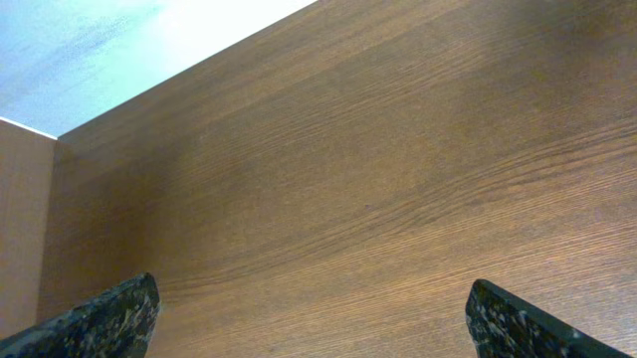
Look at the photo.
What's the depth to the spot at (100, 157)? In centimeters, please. 64.1 centimeters
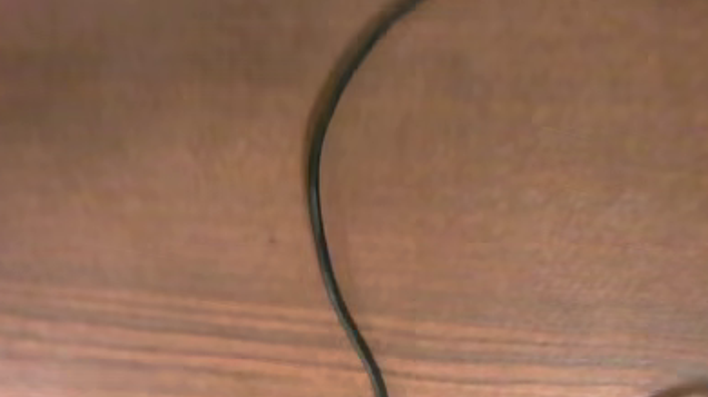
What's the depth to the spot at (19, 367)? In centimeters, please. 31.5 centimeters
